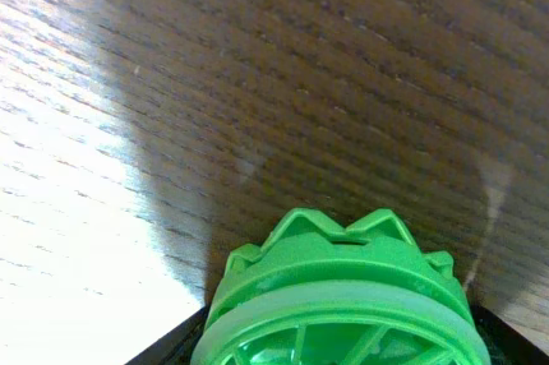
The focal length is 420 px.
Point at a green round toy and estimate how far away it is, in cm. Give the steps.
Pixel: (341, 332)
Edges: (211, 310), (469, 310)
Size in the image = 469 - 211 = 258 px
Physical size ≈ 4.6 cm
Distance = focal length · physical size / size in the image = 420 · 4.6 / 258 = 7.5 cm
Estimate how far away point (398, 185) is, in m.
0.076
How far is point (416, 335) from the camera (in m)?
0.070
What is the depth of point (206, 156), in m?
0.073
